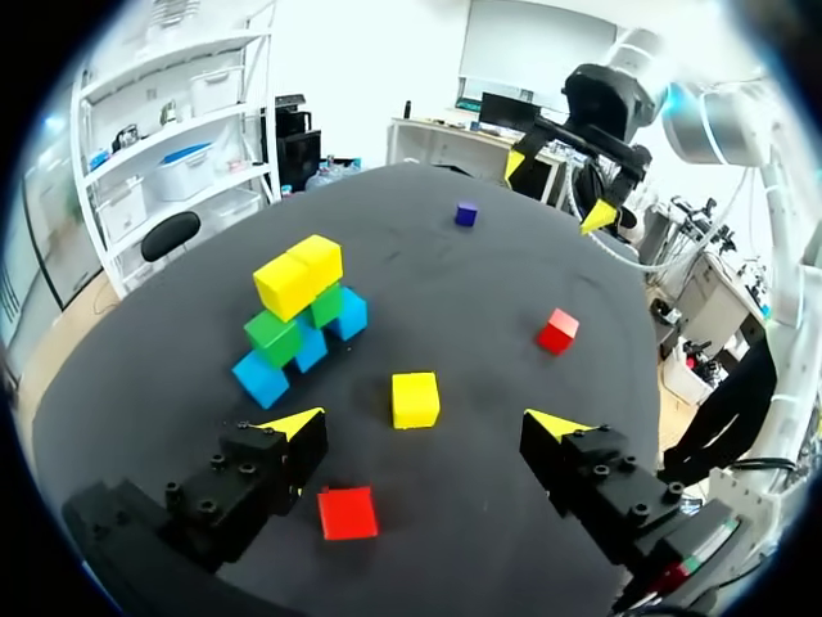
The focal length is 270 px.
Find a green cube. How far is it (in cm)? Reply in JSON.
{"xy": [275, 337], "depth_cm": 16.1}
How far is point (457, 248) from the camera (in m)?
0.376
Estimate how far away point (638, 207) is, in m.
1.303
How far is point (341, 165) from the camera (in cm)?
177.9
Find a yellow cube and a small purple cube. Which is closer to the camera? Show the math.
Yellow cube: pixel (415, 395), depth ~ 17.7 cm
Small purple cube: pixel (466, 211), depth ~ 41.6 cm
Compare the depths: 17.7 < 41.6
Closer: yellow cube
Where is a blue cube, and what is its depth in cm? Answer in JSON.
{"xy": [263, 382], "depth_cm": 16.6}
